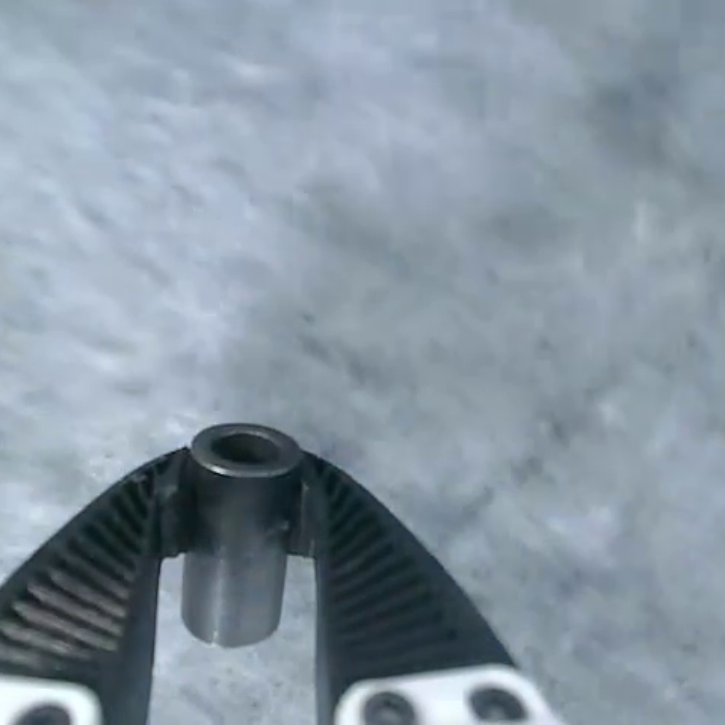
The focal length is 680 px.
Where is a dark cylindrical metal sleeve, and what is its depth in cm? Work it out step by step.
Location: (243, 467)
Edges: (223, 645), (248, 424)
Apparent span = sqrt((248 - 223)^2 + (645 - 424)^2) = 222 px
Actual span: about 3.9 cm
Distance = focal length * actual span / apparent span = 680 * 3.9 / 222 = 11.9 cm
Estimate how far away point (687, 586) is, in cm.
14.2
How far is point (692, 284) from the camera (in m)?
0.121
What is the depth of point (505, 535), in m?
0.138
